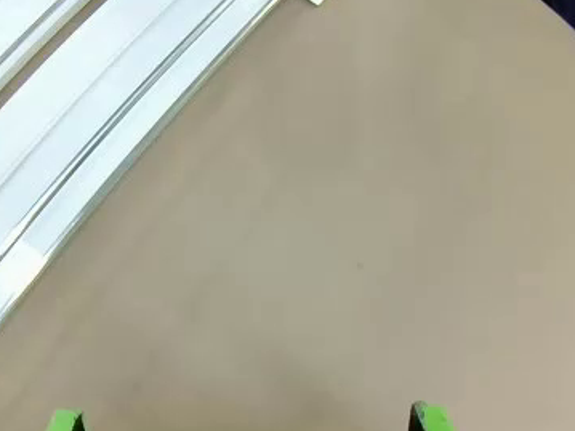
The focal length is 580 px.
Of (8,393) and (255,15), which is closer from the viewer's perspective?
(8,393)

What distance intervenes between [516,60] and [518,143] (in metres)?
0.054

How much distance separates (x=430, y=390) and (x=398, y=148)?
0.120 meters

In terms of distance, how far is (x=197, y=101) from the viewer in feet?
0.896

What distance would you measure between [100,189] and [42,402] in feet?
0.320

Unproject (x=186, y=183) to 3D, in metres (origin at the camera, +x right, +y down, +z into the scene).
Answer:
(-0.046, -0.015, 0.263)

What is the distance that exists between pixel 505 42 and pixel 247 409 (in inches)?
9.87

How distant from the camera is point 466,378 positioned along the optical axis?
0.887 feet

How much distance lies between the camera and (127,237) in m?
0.251

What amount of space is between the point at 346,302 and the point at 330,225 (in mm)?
37

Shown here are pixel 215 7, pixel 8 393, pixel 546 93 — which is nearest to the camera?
pixel 8 393

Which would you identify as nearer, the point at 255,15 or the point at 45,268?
the point at 45,268

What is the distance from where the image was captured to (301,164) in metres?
0.277

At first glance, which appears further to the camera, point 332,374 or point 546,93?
point 546,93

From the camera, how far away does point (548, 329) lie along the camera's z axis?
0.287 m

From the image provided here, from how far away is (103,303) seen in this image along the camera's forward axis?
24.3 cm

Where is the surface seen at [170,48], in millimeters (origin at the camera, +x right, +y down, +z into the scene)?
(-56, -81, 272)

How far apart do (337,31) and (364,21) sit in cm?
1.8

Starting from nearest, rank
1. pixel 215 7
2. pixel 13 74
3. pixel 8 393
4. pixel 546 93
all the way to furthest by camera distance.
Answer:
pixel 8 393
pixel 13 74
pixel 215 7
pixel 546 93

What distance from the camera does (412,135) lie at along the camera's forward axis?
293mm

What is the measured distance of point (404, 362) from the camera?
0.266 m

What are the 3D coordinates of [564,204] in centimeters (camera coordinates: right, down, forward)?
(15.7, -0.7, 30.6)

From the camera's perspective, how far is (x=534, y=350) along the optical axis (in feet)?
0.925
